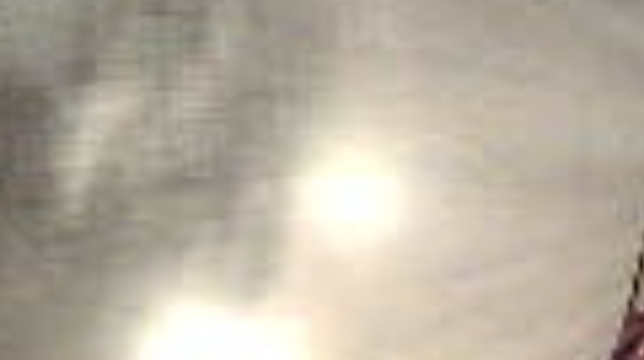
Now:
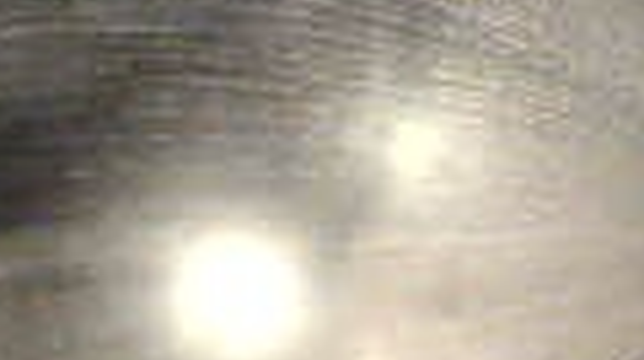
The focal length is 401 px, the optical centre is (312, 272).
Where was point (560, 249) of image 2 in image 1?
[322, 337]
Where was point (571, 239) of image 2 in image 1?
[334, 323]
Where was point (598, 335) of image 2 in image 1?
out of view
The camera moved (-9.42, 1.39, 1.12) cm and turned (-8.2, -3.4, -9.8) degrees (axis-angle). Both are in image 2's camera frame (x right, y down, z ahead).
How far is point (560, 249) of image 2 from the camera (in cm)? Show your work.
In image 1: (322, 337)
Lens distortion: too large to triangulate
Estimated depth ~ 15.4 cm
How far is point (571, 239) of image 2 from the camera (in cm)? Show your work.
In image 1: (334, 323)
Lens distortion: too large to triangulate
Estimated depth ~ 15.4 cm
